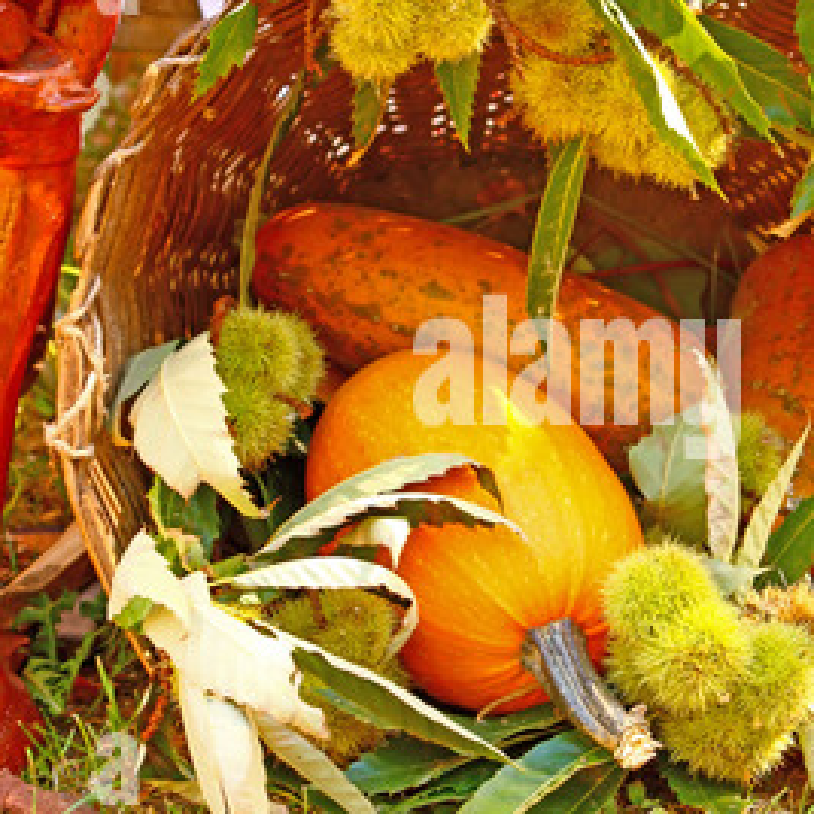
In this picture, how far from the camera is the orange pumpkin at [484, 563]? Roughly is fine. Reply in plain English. The orange pumpkin at [484, 563] appears at a camera distance of 4 feet.
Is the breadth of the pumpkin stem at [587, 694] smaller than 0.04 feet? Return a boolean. False
